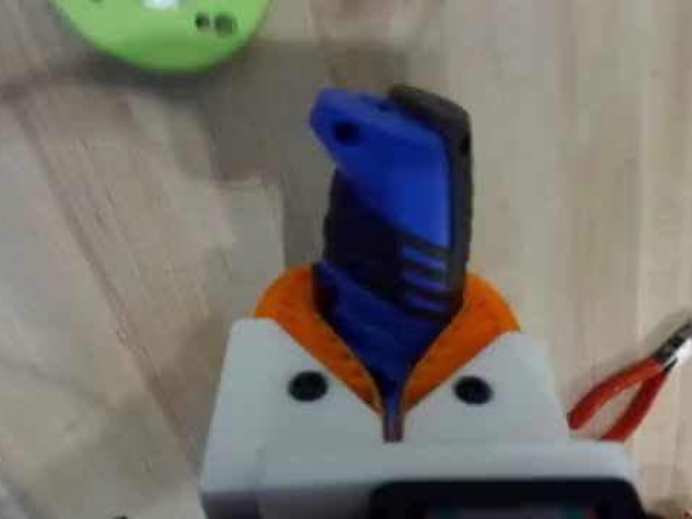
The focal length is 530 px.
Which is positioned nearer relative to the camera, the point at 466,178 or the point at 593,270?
the point at 466,178

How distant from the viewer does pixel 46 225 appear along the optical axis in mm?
251

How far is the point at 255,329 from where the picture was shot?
0.161m

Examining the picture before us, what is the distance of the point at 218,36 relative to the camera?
22.2 cm

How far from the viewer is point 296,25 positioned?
0.246 m

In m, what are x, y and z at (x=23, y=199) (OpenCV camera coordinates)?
(-0.144, -0.027, 0.244)

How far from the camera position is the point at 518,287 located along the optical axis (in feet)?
1.100

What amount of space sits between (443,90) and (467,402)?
0.190 m

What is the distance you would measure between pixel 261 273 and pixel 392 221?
0.146 metres

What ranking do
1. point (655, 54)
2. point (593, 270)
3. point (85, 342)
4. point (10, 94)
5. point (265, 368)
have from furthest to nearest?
point (593, 270) > point (655, 54) > point (85, 342) > point (10, 94) > point (265, 368)

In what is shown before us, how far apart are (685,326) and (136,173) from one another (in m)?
0.396

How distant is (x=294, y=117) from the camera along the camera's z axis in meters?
0.261

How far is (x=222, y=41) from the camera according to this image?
0.222 meters

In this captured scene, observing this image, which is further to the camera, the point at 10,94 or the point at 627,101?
the point at 627,101

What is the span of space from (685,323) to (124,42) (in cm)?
41.4

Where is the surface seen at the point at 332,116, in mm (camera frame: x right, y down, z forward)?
(-4, -40, 145)

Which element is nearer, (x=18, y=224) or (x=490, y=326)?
(x=490, y=326)

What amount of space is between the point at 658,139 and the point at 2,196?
36.1 centimetres

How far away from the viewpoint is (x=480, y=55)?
273mm

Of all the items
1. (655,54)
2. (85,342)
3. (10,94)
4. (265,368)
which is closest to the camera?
(265,368)

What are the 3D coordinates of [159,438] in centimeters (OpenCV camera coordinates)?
(-10.6, 10.3, 31.0)

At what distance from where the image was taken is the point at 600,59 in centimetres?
29.1

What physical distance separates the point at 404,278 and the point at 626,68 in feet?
0.757
